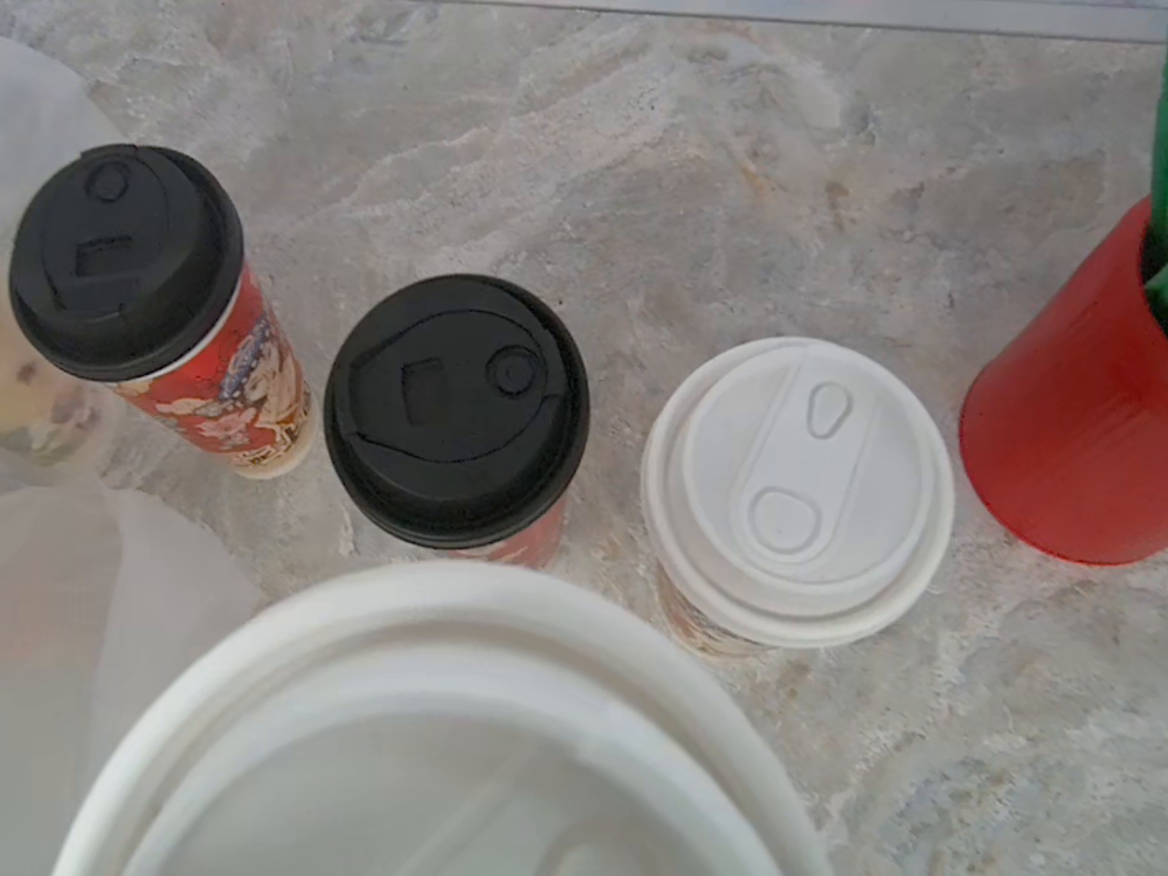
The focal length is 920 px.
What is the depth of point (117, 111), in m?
0.589
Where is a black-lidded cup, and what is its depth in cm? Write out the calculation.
Location: (453, 394)
Opposite edges: (328, 379), (584, 445)
Span in pixels = √((584 − 328)² + (445 − 379)²) = 264 px
True span ≈ 8.6 cm
Distance from the camera = focal length × true span ÷ span in pixels = 920 × 8.6 ÷ 264 = 30.0 cm
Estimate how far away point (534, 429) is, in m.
0.293
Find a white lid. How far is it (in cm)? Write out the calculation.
Location: (792, 463)
Opposite edges: (644, 492), (955, 492)
Span in pixels = 955 − 644 = 311 px
True span ≈ 8.9 cm
Distance from the camera = focal length × true span ÷ span in pixels = 920 × 8.9 ÷ 311 = 26.3 cm
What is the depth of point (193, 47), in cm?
59.8
